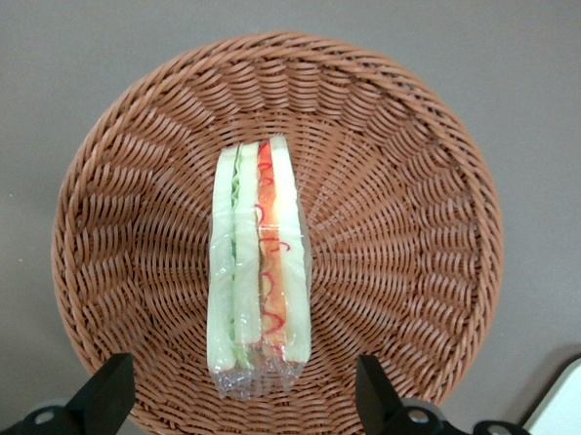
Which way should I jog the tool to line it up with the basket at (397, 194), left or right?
Right
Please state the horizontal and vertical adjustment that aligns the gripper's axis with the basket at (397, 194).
Right: 104 millimetres; up: 65 millimetres
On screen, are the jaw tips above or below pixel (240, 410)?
Above
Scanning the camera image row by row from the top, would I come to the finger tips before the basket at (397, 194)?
No
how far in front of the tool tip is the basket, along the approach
Approximately 130 millimetres
